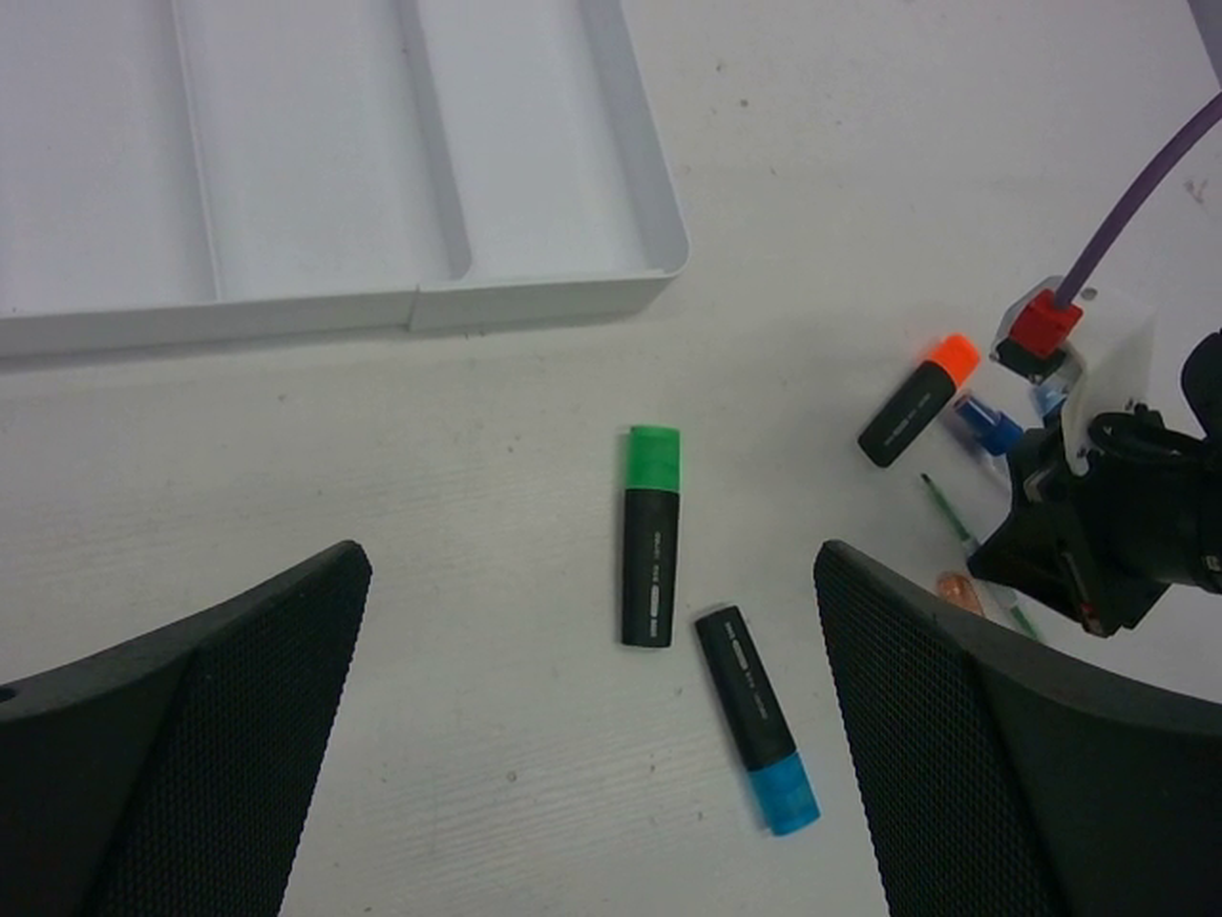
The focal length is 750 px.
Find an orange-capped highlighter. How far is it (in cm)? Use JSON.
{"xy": [944, 371], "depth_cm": 44.0}
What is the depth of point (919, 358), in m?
0.46
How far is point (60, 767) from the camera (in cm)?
6.9
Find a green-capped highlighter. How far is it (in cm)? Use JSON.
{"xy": [652, 495], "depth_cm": 35.3}
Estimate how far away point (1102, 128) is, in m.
0.59
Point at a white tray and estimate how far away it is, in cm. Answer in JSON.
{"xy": [226, 167], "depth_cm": 32.7}
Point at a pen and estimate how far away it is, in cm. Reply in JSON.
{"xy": [1007, 600], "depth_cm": 43.4}
